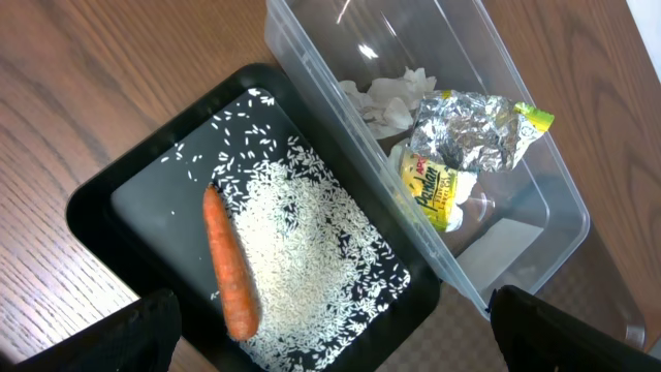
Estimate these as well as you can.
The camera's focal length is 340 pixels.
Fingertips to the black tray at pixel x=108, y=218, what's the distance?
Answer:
24.6 centimeters
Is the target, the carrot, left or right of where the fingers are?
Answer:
left
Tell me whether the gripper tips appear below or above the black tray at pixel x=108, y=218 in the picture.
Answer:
below
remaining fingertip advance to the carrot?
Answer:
14.1 centimeters
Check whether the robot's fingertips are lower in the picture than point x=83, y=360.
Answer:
no
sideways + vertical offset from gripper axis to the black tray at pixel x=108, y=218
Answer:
17.8 centimeters left / 6.7 centimeters down
